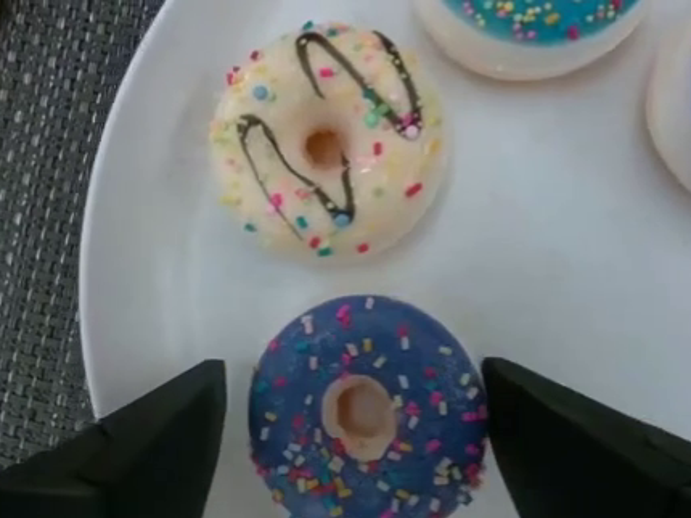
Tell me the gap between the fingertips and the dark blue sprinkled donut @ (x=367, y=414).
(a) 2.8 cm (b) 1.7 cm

b

